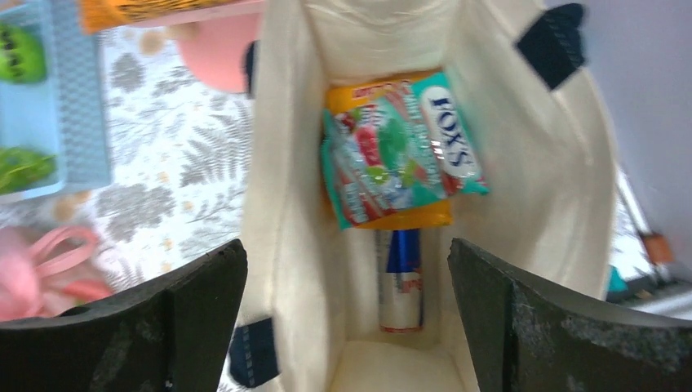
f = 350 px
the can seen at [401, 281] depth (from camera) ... 438 mm.
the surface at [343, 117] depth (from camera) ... 384 mm.
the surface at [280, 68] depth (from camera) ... 221 mm.
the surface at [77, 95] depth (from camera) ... 483 mm.
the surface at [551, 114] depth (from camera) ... 222 mm.
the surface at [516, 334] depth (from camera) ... 88 mm.
